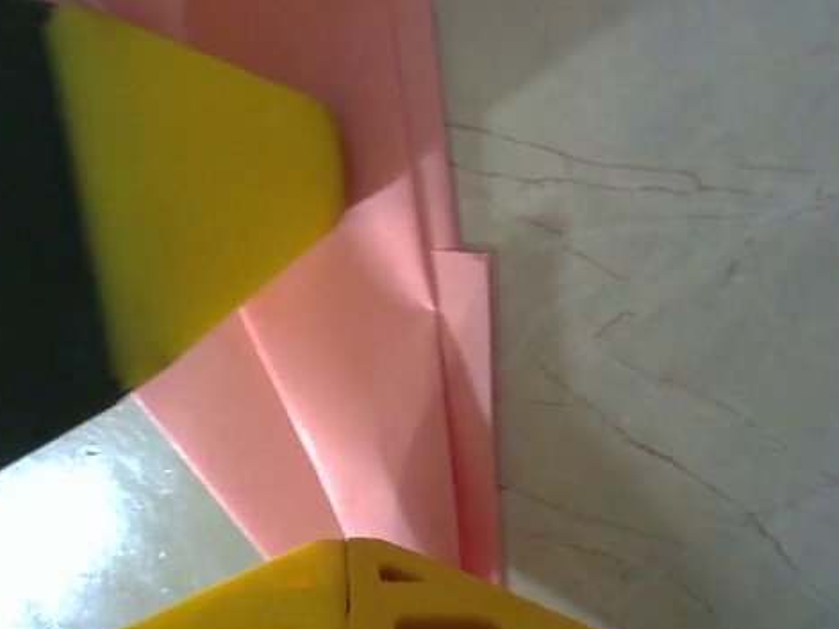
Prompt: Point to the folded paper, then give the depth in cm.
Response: (363, 351), 9.9cm

